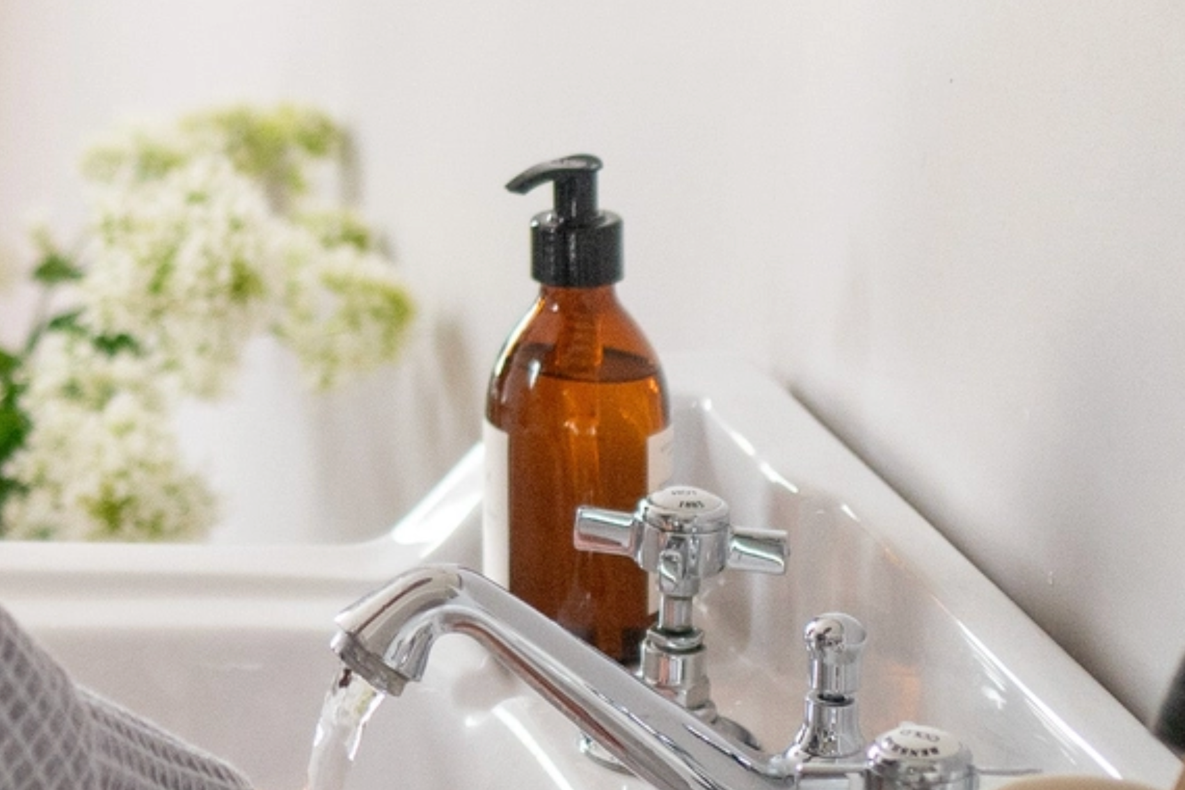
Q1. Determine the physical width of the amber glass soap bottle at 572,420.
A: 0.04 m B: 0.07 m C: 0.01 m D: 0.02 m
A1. B

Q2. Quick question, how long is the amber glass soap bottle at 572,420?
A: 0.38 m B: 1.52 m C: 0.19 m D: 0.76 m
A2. C

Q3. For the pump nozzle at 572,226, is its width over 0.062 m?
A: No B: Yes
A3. A

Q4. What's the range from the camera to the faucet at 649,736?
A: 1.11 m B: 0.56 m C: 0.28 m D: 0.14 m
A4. A

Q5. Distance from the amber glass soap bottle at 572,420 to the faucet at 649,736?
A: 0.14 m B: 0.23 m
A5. B

